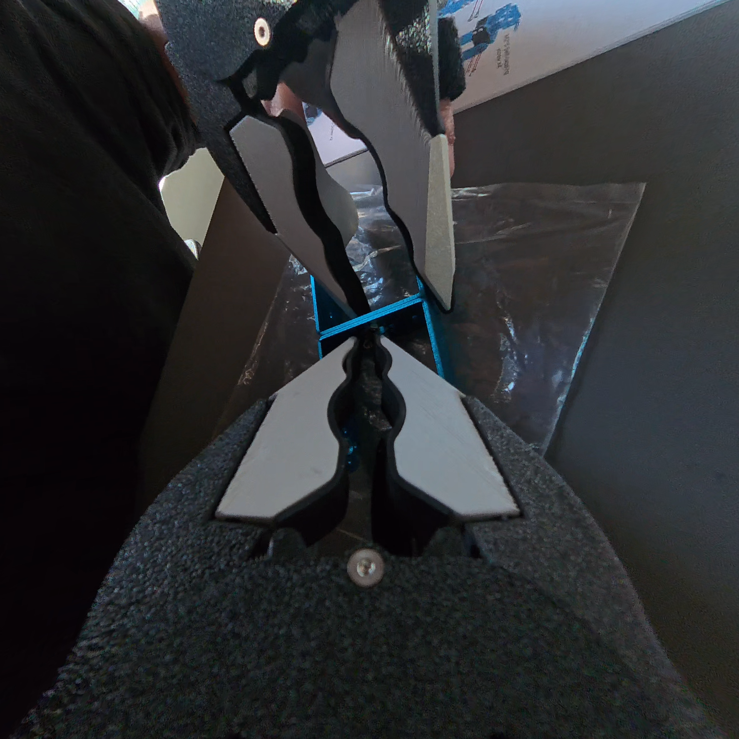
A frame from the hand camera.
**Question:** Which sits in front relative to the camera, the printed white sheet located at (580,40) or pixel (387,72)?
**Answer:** Pixel (387,72) is nearer.

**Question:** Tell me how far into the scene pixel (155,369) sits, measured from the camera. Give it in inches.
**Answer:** Close to 10.4 inches.

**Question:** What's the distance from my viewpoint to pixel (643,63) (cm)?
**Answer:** Estimated at 13.1 centimetres.

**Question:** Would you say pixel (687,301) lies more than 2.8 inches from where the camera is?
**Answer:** yes

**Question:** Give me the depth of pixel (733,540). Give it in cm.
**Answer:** 9.2 centimetres from the camera.

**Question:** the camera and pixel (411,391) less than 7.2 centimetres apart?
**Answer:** no

